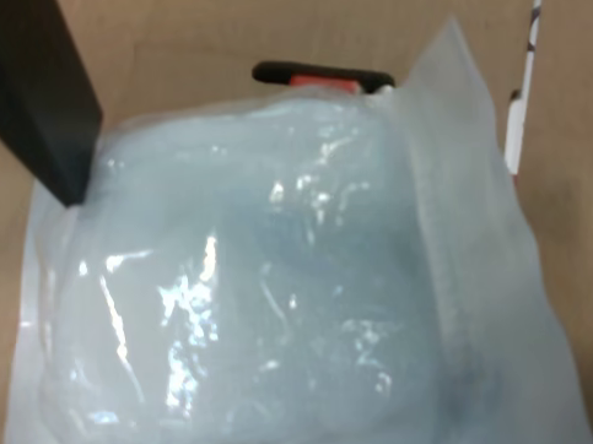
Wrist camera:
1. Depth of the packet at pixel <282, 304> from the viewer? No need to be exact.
4in.
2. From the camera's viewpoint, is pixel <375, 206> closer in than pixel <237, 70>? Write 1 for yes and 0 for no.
1
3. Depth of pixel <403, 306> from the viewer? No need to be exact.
4in.
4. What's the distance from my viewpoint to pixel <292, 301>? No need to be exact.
4in.
